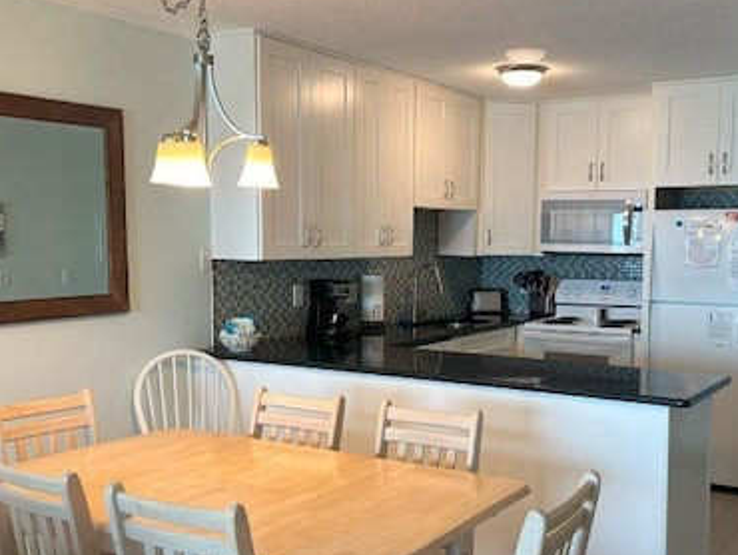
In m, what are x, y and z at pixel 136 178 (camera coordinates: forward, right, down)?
(3.82, -0.99, -0.42)

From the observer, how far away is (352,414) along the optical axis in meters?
3.66

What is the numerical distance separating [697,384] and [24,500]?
7.26 ft

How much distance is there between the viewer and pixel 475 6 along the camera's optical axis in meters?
3.40

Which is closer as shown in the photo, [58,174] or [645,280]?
[58,174]

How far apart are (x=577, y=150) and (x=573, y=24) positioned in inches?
73.6

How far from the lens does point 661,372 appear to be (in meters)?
3.33

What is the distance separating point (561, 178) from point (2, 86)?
3.32 metres

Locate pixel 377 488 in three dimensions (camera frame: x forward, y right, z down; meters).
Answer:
(2.37, 0.03, 0.58)

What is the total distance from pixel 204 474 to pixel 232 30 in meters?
2.17

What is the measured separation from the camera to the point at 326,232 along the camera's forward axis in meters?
4.36

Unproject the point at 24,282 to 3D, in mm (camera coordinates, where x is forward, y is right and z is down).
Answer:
(3418, -1305, 23)

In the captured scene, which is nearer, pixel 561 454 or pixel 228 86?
pixel 561 454

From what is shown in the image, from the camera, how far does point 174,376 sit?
3.90 m

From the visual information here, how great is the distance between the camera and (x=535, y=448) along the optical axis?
124 inches

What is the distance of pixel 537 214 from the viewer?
5.53 metres

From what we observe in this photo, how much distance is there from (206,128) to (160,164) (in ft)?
5.63

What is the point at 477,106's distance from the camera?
5571 millimetres

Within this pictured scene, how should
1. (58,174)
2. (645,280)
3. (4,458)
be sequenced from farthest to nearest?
(645,280) → (58,174) → (4,458)

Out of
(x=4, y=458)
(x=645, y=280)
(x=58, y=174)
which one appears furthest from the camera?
(x=645, y=280)

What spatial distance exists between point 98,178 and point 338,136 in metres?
1.25

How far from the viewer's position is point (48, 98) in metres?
3.47
